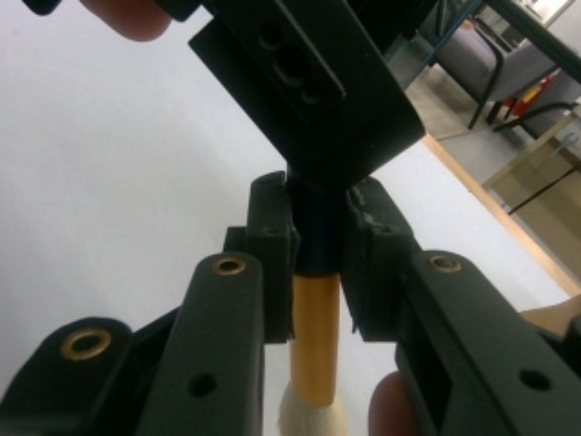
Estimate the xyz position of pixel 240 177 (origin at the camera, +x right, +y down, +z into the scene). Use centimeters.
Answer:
(-3.2, -2.6, 24.9)

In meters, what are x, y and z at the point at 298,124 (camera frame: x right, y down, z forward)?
(0.001, -0.016, 0.068)

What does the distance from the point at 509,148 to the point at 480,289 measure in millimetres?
3815

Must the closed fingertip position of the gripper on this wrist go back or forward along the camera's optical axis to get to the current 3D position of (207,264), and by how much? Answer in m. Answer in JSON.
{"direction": "back", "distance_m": 0.038}

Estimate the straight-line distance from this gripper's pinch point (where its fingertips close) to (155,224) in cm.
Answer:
11.0

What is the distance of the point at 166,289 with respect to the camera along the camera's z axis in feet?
0.576

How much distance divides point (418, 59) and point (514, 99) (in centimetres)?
229.9

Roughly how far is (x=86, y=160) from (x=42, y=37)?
102 mm

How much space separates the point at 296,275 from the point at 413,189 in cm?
28.8

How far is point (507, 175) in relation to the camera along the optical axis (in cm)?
148.5

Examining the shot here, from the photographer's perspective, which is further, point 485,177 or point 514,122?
point 514,122

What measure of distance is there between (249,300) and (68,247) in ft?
0.436

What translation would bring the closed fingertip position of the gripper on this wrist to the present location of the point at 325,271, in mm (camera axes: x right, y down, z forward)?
(2, 7, -14)

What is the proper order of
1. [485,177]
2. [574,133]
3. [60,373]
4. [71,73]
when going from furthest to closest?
1. [485,177]
2. [574,133]
3. [71,73]
4. [60,373]

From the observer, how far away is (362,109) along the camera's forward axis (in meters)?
0.067

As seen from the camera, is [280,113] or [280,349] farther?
[280,349]

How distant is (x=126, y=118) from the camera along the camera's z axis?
0.229m

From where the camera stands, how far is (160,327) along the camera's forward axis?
0.229ft

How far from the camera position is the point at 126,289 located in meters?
0.166

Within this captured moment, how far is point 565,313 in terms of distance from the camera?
24.9 centimetres

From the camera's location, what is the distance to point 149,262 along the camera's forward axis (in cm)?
18.0

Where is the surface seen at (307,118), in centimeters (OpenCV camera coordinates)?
(0.3, -1.7, 6.7)

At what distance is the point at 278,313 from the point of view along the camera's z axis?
8.0 centimetres

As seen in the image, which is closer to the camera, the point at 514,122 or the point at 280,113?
the point at 280,113

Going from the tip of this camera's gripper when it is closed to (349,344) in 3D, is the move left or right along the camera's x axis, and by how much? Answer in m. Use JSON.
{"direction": "right", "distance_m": 0.024}

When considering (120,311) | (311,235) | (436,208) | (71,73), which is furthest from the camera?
(436,208)

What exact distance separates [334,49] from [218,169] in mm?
186
